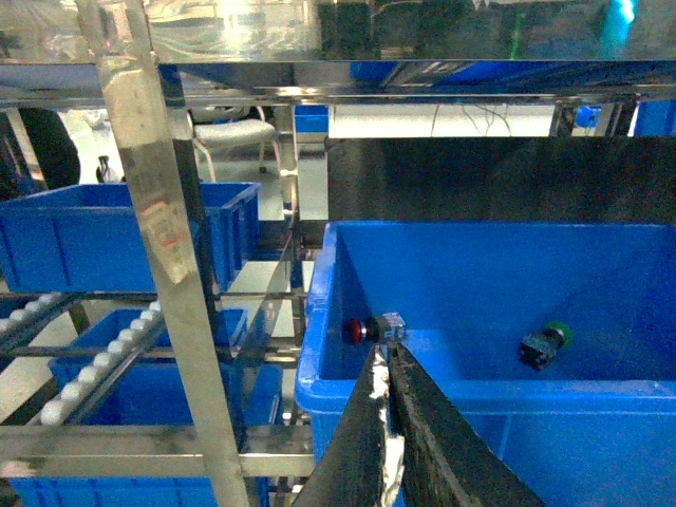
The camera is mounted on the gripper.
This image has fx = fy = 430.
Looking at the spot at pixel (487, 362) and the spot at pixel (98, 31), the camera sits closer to the spot at pixel (98, 31).
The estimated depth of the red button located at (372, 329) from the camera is 582 mm.
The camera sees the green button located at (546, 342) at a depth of 538 mm.
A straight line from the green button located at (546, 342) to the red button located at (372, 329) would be 222 mm long.
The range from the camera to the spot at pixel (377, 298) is 603 mm.
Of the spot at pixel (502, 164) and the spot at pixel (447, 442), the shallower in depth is the spot at pixel (447, 442).
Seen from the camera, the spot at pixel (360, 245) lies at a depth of 572 mm.
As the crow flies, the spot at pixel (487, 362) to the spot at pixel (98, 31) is 518 mm.
